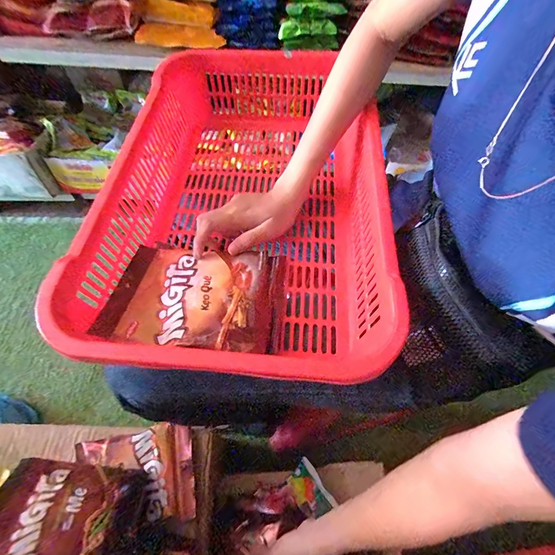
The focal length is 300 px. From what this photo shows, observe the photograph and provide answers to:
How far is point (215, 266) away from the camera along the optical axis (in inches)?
13.47

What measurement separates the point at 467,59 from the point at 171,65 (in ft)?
1.24

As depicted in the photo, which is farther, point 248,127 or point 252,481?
point 252,481

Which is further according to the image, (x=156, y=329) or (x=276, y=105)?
(x=276, y=105)

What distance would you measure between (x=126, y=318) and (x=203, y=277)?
0.09m

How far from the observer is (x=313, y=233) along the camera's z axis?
40.2cm

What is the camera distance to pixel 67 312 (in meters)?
0.26

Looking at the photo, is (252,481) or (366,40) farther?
(252,481)

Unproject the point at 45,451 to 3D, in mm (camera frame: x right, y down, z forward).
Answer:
(-346, 259, 449)

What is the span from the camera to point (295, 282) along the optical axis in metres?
0.36

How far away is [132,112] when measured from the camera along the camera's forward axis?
1041mm

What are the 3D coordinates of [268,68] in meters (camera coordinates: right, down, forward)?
(-0.015, -0.328, 0.473)

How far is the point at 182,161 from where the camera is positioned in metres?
0.46

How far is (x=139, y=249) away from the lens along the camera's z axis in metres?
0.36

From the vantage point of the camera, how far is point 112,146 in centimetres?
92.0

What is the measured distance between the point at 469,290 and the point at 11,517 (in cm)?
54.8

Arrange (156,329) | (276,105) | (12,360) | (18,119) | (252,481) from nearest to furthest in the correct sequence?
(156,329) < (276,105) < (252,481) < (12,360) < (18,119)

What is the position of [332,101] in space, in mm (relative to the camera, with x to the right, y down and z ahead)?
(66, -212, 363)

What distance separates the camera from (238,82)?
1.596 feet

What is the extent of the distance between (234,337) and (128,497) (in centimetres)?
30.0

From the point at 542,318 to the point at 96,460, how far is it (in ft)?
1.80

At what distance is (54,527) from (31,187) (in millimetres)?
878

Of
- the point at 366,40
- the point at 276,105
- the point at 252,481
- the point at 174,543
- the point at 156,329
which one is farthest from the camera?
the point at 252,481
